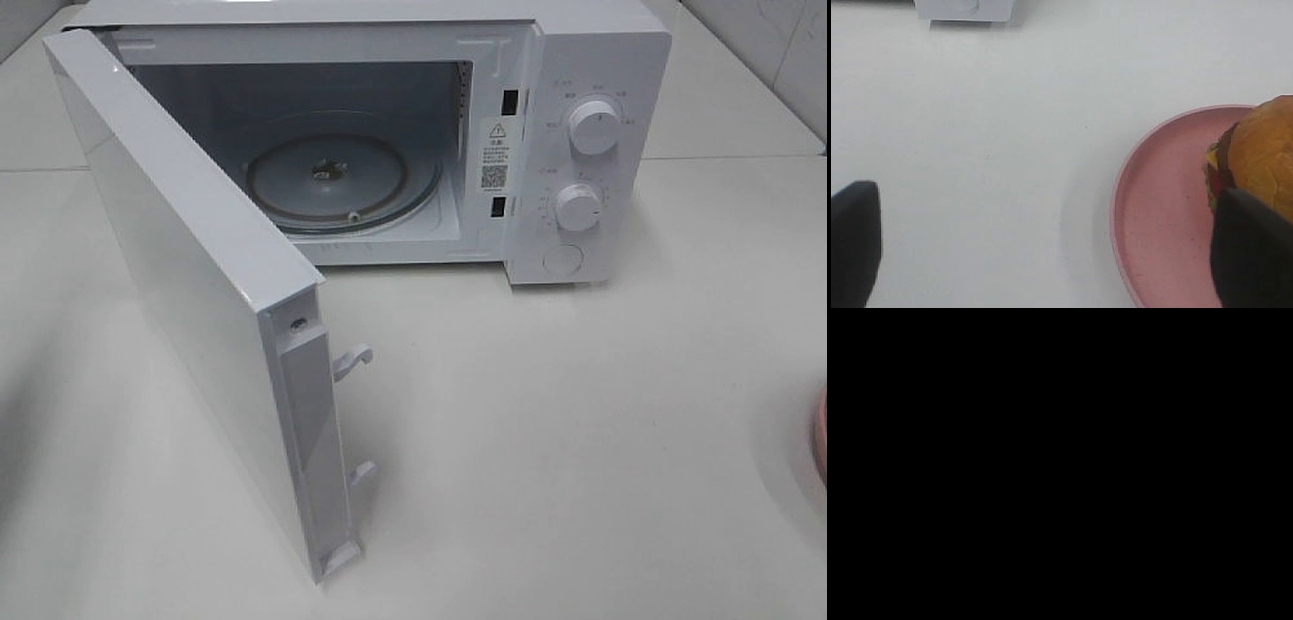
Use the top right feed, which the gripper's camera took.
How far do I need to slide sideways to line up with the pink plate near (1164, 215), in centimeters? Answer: right 8.3 cm
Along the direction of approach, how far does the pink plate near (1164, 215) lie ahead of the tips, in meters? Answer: 0.214 m
